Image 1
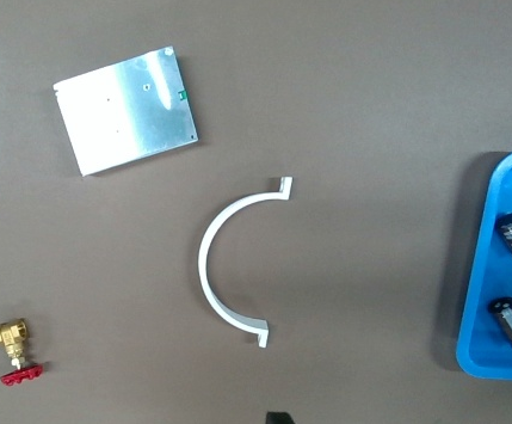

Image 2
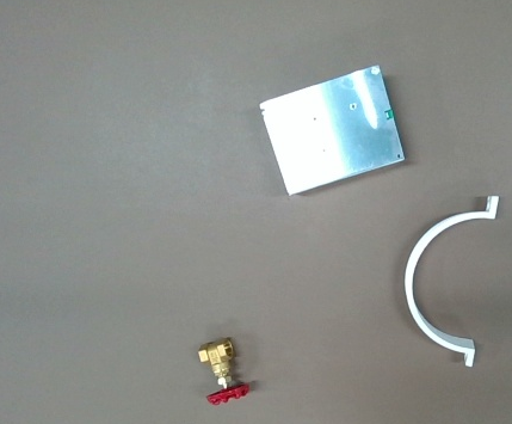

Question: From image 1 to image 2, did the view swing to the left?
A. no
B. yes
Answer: B.

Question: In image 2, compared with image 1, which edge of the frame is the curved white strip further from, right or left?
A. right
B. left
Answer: B.

